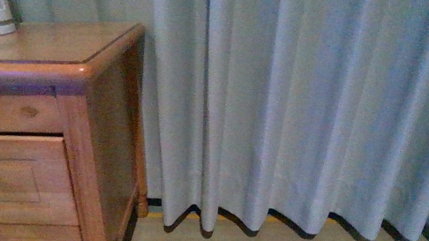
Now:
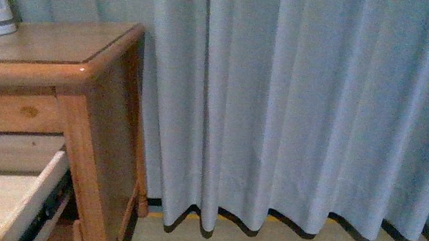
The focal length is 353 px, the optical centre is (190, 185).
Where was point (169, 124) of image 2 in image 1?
[168, 124]
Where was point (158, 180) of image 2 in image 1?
[158, 180]
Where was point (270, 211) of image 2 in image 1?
[270, 211]
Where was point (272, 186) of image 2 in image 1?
[272, 186]
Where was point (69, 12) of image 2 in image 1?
[68, 12]
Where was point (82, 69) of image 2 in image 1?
[82, 69]
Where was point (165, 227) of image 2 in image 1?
[165, 227]
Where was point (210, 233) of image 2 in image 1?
[210, 233]
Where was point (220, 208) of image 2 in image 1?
[220, 208]
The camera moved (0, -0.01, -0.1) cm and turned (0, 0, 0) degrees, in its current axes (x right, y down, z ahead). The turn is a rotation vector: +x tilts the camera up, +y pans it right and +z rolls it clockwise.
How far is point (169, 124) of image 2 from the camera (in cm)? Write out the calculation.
In image 1: (168, 124)
Lens distortion: small
With the camera's turn undone = (168, 124) rotated by (0, 0, 0) degrees = (168, 124)
Parallax in x = 168 - 169 = -1 px, too small to triangulate
Estimated depth ≈ 77.8 cm
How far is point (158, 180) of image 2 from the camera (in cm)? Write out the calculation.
In image 1: (158, 180)
Lens distortion: small
With the camera's turn undone = (158, 180) rotated by (0, 0, 0) degrees = (158, 180)
Parallax in x = 158 - 158 = 0 px, too small to triangulate
Estimated depth ≈ 94.5 cm
